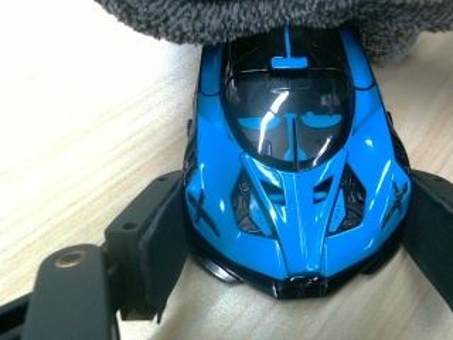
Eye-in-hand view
Prompt: Which way should the camera pan to push the blue toy car located at (x=296, y=166) further from the centre of the view, left or right?
Response: left

Prompt: Looking at this photo's reflection in a mirror, which side of the picture is the blue toy car located at (x=296, y=166) on, left or right?
Response: left

